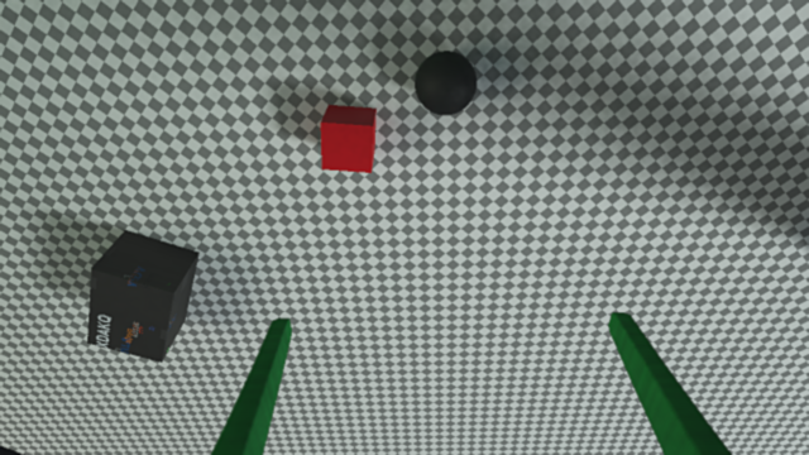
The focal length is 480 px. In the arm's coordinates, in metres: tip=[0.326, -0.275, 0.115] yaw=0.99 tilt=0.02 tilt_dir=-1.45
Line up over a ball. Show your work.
Ball: at (445, 82)
Spot straight below the gripper: (429, 93)
Error right in the image ≈ 0.009 m
Error up in the image ≈ 0.007 m
Image right, in the arm's axes = (cos(yaw), sin(yaw)) = (cos(0.99), sin(0.99)) = (0.549, 0.836)
Image up, in the arm's axes = (-sin(yaw), cos(yaw)) = (-0.836, 0.549)
Move = error right × image right + error up × image up = 0.009 × (0.549, 0.836) + 0.007 × (-0.836, 0.549) = (-0.001, 0.011) m
New position = tip + move = (0.326, -0.275) + (-0.001, 0.011) = (0.325, -0.264) m
Length of the move = √((-0.001)² + 0.011²) = 0.011 m
Lined up before the move (within 0.02 m)? 0.011 < 0.02, so yes
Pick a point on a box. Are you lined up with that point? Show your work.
Box: at (140, 296)
Spot straight below the gripper: (429, 93)
Error right in the image ≈ -0.221 m
Error up in the image ≈ -0.148 m
Image right, in the arm's axes = (cos(yaw), sin(yaw)) = (cos(0.99), sin(0.99)) = (0.549, 0.836)
Image up, in the arm's axes = (-sin(yaw), cos(yaw)) = (-0.836, 0.549)
Move = error right × image right + error up × image up = -0.221 × (0.549, 0.836) + (-0.148) × (-0.836, 0.549) = (0.002, -0.266) m
New position = tip + move = (0.326, -0.275) + (0.002, -0.266) = (0.328, -0.541) m
Length of the move = √(0.002² + (-0.266)²) = 0.266 m
Lined up (within 0.02 m)? 0.266 ≥ 0.02, so no
